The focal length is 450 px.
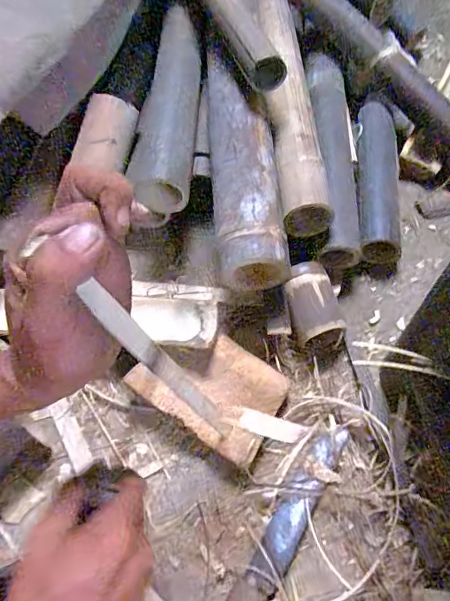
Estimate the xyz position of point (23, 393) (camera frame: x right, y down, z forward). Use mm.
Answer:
(-135, 62, 323)

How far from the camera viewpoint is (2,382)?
0.32 metres

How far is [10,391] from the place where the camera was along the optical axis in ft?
1.05

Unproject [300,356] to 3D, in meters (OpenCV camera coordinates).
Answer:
(0.099, 0.072, 0.577)

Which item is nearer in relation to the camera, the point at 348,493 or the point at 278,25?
the point at 348,493

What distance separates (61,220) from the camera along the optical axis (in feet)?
0.79

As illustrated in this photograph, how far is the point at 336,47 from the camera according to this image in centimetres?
71.0

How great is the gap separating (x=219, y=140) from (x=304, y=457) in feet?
1.41

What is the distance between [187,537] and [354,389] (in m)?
0.25

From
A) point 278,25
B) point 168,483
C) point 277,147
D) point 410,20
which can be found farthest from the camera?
point 410,20

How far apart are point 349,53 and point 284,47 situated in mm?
108

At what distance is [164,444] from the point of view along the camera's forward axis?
553mm

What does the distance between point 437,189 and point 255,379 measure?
410 millimetres

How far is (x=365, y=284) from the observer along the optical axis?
617mm

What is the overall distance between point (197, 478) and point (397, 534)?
22.7cm

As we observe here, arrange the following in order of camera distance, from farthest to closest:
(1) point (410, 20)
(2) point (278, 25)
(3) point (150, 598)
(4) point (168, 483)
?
(1) point (410, 20), (2) point (278, 25), (4) point (168, 483), (3) point (150, 598)

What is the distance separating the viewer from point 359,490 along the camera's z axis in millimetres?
495

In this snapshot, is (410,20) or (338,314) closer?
(338,314)

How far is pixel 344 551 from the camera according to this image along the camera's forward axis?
48.1 cm

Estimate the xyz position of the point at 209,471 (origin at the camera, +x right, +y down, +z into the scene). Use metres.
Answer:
(-0.016, 0.196, 0.532)

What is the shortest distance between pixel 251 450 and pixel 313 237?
264mm

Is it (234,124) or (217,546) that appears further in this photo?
(234,124)

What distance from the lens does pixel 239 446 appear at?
0.51 m
